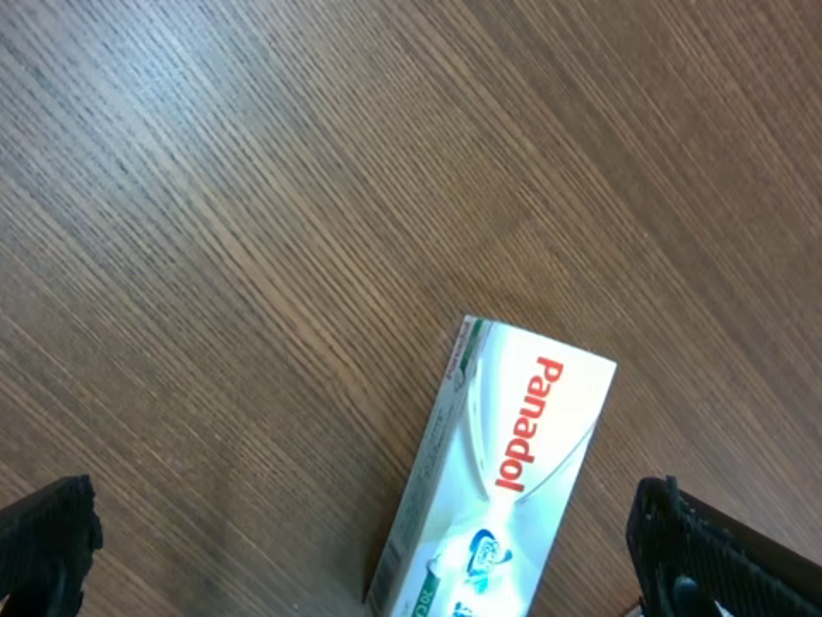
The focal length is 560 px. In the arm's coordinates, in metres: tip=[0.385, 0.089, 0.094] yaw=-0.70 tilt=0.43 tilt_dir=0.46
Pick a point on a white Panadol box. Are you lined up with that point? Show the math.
White Panadol box: pixel (523, 393)
Spot straight below the gripper: (309, 385)
Offset right in the picture ≈ 0.071 m
Offset up in the picture ≈ 0.000 m
Picture right, in the arm's axes = (cos(yaw), sin(yaw)) = (cos(-0.70), sin(-0.70)) = (0.765, -0.644)
Picture up, in the arm's axes = (-sin(yaw), cos(yaw)) = (0.644, 0.765)
Move = offset right × picture right + offset up × picture up = 0.071 × (0.765, -0.644) + 0.000 × (0.644, 0.765) = (0.054, -0.046) m
New position = tip + move = (0.385, 0.089) + (0.054, -0.046) = (0.439, 0.043) m
Distance to move = √(0.054² + (-0.046)²) = 0.071 m
Lined up (within 0.02 m)? 0.071 ≥ 0.02, so no
